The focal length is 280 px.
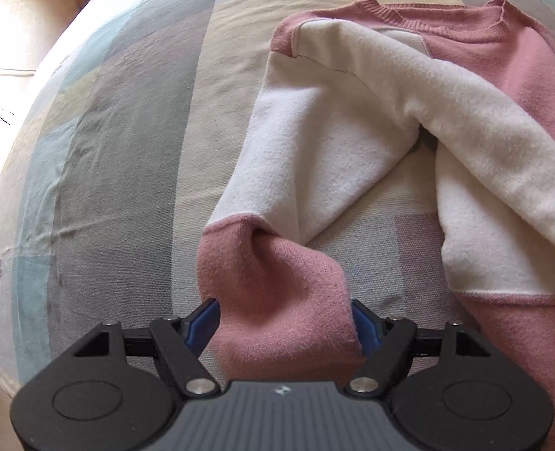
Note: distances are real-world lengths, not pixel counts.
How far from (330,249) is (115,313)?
201 millimetres

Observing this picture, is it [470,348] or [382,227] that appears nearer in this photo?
[470,348]

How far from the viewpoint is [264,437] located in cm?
4.3

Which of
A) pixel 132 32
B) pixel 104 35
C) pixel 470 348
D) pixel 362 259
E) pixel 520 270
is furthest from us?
pixel 104 35

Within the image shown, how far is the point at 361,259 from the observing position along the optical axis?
172mm

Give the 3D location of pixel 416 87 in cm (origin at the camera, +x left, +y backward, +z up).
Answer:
(-8.4, -14.0, 8.5)

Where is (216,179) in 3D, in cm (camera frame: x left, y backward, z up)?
(4.9, -22.0, 3.7)

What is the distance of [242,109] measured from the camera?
0.762 feet

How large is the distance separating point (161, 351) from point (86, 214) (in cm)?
26.7

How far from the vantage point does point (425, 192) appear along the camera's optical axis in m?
0.17

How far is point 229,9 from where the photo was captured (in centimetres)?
29.7

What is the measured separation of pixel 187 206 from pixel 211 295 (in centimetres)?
9.4

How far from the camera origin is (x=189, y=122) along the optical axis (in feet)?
0.81

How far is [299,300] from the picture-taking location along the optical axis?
0.14m

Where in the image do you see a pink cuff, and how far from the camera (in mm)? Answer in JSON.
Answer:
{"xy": [281, 293], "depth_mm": 147}

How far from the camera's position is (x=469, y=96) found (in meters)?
0.11

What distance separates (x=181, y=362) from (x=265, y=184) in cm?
11.4

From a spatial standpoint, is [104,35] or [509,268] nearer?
[509,268]
